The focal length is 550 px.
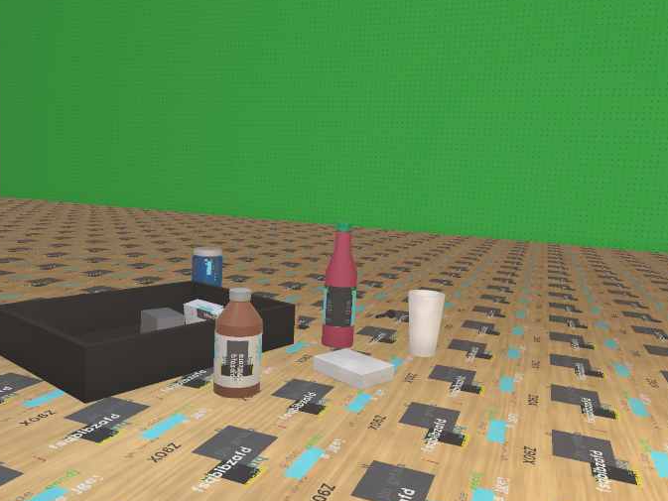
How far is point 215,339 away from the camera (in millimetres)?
757

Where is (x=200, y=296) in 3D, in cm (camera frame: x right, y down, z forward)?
(-28.4, 9.8, 116.1)

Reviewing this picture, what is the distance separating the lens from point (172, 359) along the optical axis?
0.804 meters

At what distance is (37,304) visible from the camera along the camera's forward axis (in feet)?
3.030

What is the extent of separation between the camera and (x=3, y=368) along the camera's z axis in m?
0.811

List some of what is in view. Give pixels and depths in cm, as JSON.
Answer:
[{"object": "box", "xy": [353, 368], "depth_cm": 82.7}, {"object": "cup", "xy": [424, 321], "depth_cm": 97.0}, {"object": "bottle", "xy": [237, 347], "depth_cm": 74.1}]

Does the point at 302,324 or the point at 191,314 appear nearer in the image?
the point at 191,314

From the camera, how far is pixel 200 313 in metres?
0.955

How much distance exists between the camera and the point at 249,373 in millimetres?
753

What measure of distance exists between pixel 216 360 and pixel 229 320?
62 millimetres

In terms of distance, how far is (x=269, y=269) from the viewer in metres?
1.866

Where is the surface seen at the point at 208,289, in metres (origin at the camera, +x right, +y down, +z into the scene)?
(-0.263, 0.082, 1.144)

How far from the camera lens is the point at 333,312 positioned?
1.001 metres

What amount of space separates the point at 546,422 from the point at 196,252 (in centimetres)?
78.7

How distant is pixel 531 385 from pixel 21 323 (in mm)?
788

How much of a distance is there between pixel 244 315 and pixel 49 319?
42.0 centimetres
